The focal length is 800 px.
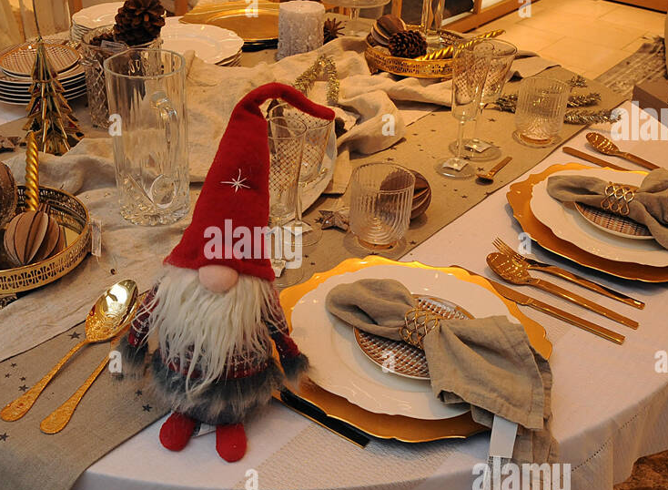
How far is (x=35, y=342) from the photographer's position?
3.15 feet

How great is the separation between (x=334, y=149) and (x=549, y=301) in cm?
46

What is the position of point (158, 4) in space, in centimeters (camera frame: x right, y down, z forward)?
(-32, -44, 148)

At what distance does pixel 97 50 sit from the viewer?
4.84 feet

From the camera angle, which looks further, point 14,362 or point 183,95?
point 183,95

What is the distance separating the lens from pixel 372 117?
1.50 metres

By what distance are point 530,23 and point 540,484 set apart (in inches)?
172

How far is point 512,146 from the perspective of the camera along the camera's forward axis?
1.53 meters

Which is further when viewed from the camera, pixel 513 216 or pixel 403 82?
pixel 403 82

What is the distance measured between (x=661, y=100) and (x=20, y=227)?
3205 mm

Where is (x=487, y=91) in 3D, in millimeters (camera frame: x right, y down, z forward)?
(265, -267, 1458)

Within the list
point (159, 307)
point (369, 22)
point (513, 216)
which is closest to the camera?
point (159, 307)

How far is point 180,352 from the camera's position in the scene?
817 millimetres

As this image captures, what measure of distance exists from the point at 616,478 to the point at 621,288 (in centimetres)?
28

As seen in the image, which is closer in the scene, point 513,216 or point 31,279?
point 31,279

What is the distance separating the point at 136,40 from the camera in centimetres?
146

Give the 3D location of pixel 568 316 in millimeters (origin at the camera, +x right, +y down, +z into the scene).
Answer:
(305, 95, 1088)

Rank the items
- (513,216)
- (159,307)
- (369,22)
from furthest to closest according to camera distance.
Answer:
(369,22) > (513,216) > (159,307)

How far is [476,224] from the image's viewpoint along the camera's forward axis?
4.24ft

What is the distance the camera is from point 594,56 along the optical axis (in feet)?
14.6

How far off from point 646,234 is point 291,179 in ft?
1.69

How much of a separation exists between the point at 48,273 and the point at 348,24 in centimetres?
118

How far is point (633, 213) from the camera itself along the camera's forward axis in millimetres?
1220
